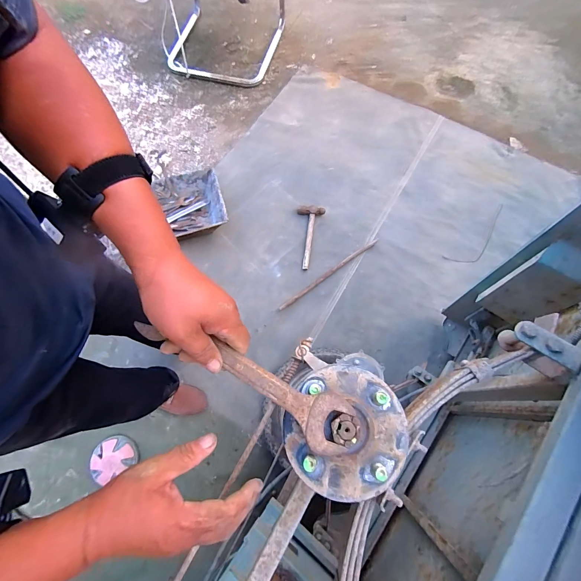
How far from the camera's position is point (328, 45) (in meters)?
1.673

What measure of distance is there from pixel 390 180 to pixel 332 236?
41.5 cm

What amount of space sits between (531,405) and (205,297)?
66.5 centimetres

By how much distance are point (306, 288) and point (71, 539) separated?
100.9cm

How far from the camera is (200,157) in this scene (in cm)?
145.7

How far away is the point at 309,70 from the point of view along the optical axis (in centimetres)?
163.9

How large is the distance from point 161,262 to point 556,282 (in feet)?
2.589

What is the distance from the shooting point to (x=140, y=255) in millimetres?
256

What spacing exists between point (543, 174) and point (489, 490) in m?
1.448

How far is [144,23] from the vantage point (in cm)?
174.6

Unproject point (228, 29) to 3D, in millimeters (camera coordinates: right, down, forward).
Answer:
(-366, -1533, 1718)

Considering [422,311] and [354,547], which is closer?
[354,547]

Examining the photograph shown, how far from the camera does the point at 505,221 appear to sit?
52.10 inches

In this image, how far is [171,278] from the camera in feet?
0.856

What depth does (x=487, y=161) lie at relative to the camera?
1.393m

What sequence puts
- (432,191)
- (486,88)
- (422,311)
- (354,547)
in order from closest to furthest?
(354,547) < (422,311) < (432,191) < (486,88)

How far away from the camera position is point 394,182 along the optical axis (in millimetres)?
1385

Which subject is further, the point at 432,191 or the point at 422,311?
the point at 432,191

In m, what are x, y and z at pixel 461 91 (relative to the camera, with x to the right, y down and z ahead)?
(0.894, -1.037, 1.523)

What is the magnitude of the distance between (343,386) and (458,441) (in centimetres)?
66.6

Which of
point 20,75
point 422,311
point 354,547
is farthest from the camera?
point 422,311

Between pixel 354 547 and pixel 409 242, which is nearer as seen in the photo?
pixel 354 547

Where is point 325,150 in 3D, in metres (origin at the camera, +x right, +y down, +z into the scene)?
(0.171, -0.691, 1.439)
